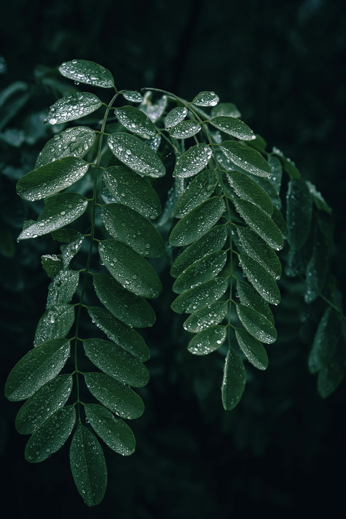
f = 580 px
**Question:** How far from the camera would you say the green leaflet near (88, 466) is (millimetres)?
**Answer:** around 289 millimetres

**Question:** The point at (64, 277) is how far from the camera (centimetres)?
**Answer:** around 29.5 centimetres

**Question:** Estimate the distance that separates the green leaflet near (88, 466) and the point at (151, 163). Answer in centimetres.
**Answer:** around 15.7 centimetres

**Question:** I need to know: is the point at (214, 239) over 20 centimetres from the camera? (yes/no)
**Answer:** yes

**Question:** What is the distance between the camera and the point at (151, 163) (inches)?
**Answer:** around 12.0 inches

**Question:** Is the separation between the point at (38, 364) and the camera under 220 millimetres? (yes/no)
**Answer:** no

